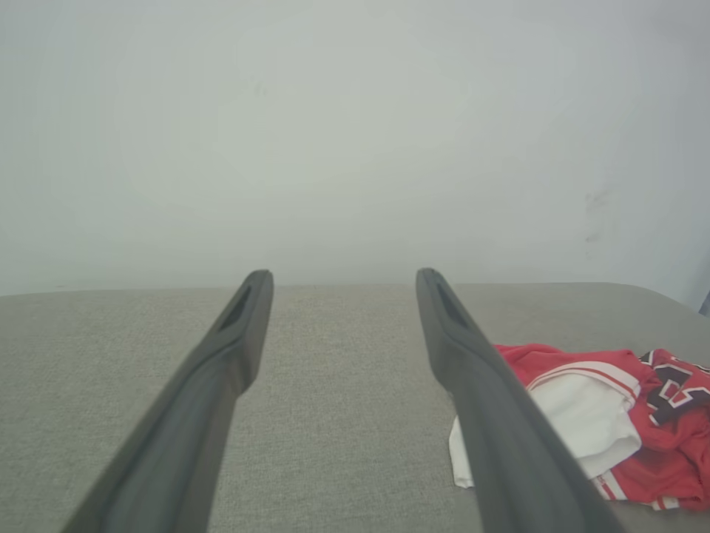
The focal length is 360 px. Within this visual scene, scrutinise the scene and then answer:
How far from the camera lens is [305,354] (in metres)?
0.365

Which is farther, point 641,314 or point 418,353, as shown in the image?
point 641,314

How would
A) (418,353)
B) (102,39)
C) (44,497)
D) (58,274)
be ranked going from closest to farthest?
(44,497) → (418,353) → (102,39) → (58,274)

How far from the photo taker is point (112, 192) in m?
0.584

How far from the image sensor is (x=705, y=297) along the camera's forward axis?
104.0 cm

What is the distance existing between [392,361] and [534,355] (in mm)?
135

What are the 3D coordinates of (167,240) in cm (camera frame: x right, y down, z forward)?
(-33.1, -4.5, 63.5)

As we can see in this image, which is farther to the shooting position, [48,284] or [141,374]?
[48,284]

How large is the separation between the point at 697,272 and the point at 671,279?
98 mm

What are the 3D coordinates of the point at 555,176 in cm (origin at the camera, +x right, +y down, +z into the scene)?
(42.2, -18.9, 74.6)

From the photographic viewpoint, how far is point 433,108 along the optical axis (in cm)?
63.5

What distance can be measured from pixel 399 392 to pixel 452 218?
0.483m

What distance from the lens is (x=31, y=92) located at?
50.3 centimetres

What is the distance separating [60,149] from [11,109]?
0.081 metres

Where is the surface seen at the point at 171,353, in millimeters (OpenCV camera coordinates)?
(-178, 85, 352)

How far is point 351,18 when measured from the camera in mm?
554

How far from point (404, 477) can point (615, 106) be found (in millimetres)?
826

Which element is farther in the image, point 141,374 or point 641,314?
point 641,314

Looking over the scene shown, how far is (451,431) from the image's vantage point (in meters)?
0.297

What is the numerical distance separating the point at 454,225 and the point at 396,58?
0.332 metres

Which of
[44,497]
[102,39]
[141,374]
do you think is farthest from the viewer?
[102,39]

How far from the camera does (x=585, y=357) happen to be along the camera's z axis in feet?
1.015

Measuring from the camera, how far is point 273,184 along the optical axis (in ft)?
2.071
